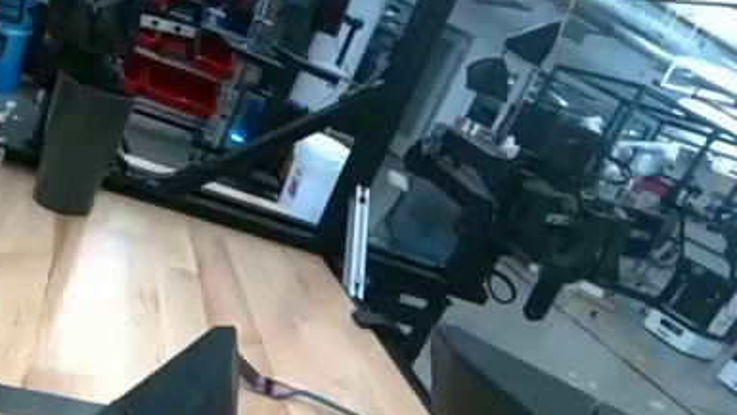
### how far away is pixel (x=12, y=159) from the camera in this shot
About 25.7 in

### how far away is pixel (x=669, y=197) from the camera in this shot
About 175.4 in

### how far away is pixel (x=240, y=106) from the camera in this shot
About 169.0 in

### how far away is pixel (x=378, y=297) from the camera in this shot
About 35.2 in

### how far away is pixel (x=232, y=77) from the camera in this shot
About 168.6 in

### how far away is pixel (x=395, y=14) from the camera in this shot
About 184.7 in

